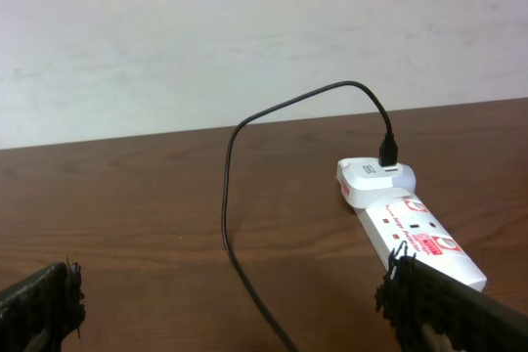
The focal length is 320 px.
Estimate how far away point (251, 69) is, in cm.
56.9
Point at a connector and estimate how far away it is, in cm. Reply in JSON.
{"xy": [388, 151], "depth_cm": 33.2}
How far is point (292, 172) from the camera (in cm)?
45.5
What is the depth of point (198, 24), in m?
0.531
